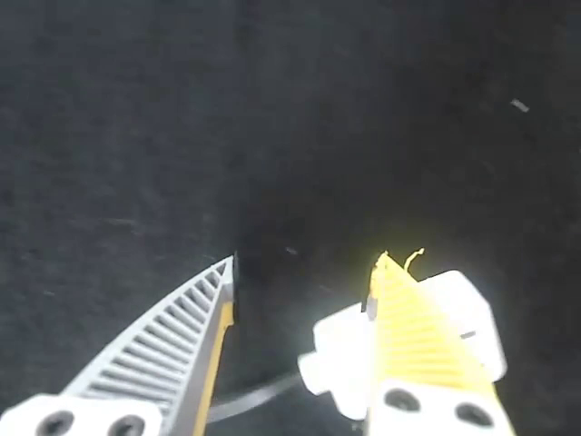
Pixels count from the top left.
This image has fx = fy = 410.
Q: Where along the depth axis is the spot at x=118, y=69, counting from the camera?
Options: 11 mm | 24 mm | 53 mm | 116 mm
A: 116 mm
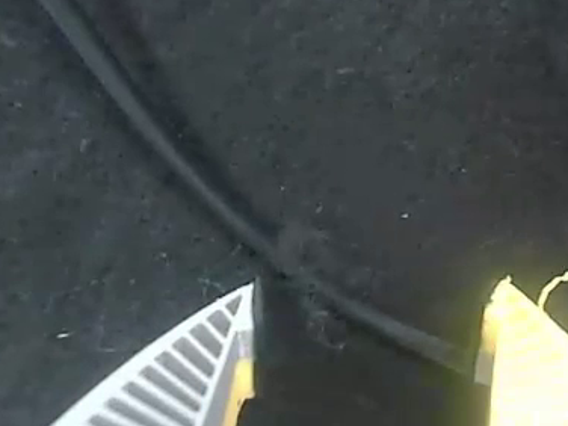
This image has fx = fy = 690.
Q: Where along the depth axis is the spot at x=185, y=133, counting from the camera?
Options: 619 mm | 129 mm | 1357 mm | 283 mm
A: 129 mm
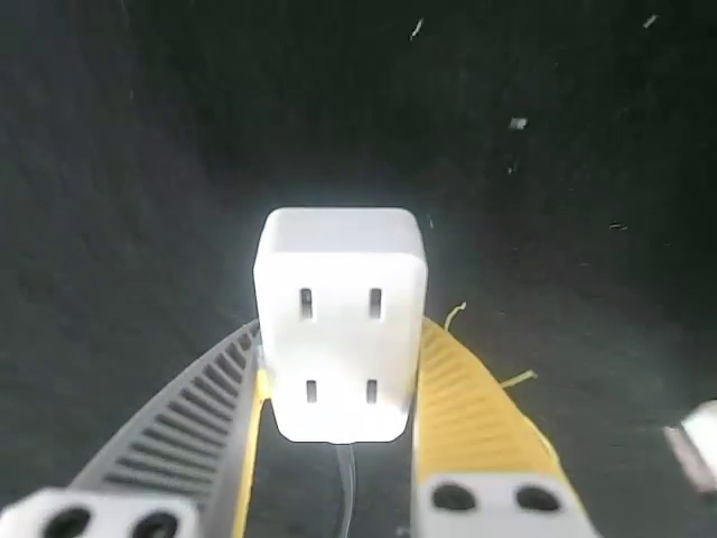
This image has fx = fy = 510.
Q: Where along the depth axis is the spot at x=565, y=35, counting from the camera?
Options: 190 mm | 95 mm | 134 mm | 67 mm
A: 134 mm
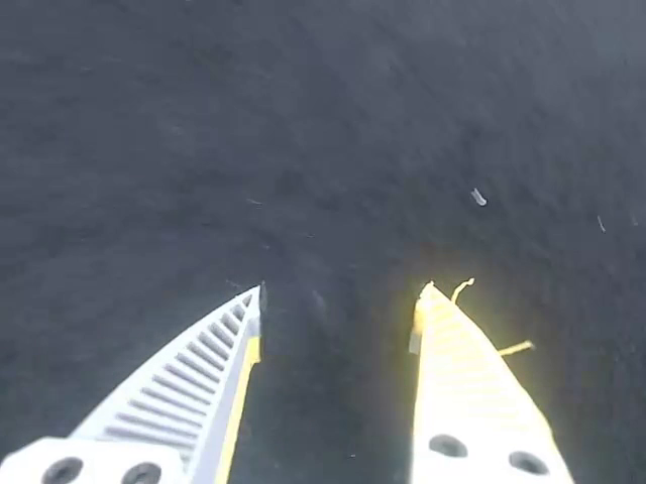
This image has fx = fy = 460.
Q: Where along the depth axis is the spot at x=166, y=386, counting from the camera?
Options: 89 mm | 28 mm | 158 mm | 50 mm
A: 89 mm
